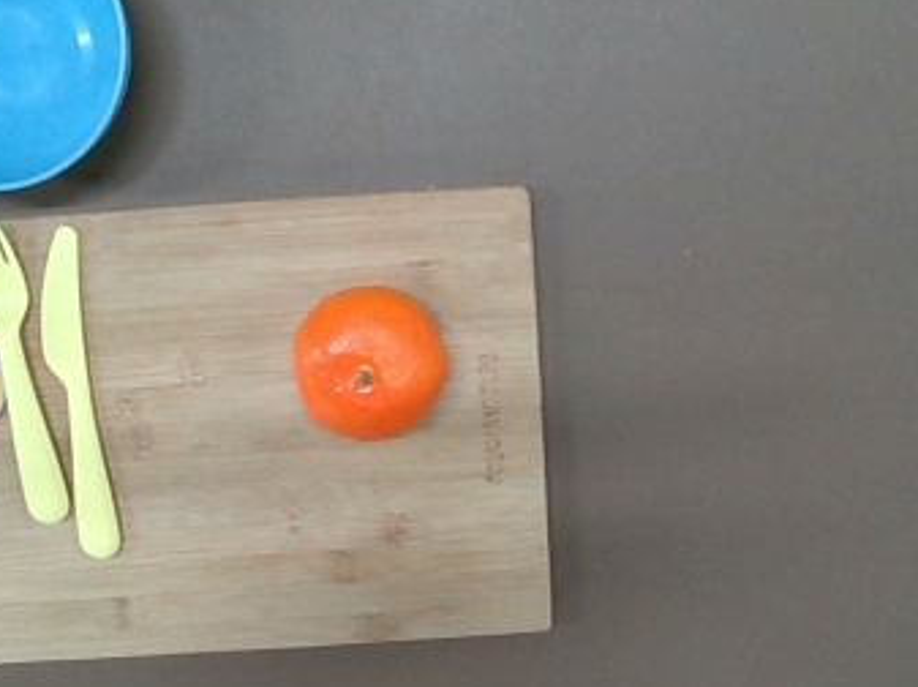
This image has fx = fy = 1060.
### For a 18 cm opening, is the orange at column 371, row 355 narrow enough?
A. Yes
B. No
A.

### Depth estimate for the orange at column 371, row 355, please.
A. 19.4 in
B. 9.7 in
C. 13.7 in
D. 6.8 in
A.

